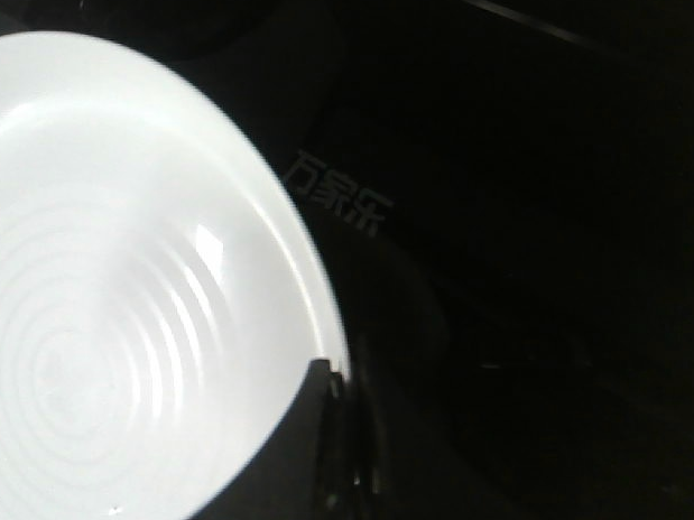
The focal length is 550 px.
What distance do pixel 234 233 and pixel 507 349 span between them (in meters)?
0.10

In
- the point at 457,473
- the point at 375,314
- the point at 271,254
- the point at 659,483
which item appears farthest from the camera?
the point at 375,314

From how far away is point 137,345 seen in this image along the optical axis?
157mm

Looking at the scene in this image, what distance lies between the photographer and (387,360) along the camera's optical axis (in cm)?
18.8

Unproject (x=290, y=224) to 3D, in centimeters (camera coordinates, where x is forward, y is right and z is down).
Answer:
(13.7, -1.4, -0.9)

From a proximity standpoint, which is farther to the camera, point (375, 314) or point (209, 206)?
point (375, 314)

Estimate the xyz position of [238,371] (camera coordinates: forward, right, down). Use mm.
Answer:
(147, -29, 30)

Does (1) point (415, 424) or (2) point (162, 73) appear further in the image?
(2) point (162, 73)

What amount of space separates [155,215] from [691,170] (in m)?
0.16

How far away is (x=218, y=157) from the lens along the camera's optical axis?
146 mm

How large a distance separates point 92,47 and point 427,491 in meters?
0.14

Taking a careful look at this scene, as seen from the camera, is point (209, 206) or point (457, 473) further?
point (209, 206)

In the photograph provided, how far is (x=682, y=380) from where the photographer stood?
0.539 ft

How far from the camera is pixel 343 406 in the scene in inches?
4.09

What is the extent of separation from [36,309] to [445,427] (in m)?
0.13

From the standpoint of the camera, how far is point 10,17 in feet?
0.89

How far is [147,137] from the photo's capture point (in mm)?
153

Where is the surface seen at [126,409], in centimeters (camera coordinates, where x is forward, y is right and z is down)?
(15.7, -6.2, 4.2)

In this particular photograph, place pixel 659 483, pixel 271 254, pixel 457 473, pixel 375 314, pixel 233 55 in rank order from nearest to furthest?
pixel 457 473
pixel 271 254
pixel 659 483
pixel 375 314
pixel 233 55

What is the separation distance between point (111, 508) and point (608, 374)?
0.15 meters

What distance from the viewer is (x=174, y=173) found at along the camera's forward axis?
0.15m

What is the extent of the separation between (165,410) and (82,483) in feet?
0.12

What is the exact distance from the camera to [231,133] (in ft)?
0.47
